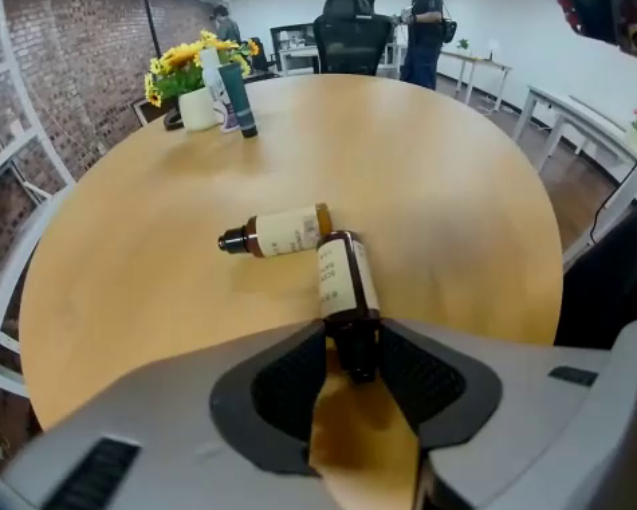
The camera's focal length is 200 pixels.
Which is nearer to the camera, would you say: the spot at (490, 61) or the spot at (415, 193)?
the spot at (415, 193)
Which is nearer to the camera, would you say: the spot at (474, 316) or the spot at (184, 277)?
the spot at (474, 316)
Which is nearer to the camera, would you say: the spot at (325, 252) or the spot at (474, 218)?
the spot at (325, 252)
